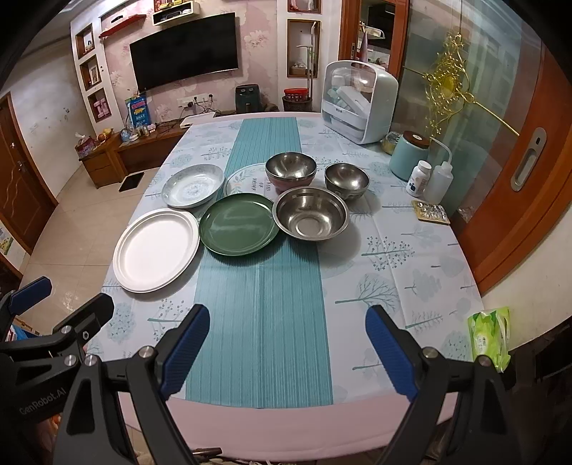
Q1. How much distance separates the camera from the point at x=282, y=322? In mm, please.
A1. Roughly 341 millimeters from the viewpoint.

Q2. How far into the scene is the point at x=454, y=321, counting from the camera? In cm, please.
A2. Around 32.4 centimeters.

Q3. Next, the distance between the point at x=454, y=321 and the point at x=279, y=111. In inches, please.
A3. Straight line: 85.0 inches.

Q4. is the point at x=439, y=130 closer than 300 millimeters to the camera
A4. No.

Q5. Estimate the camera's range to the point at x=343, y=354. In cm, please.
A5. Its depth is about 30.8 centimeters.

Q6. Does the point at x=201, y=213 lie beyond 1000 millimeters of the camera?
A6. No.

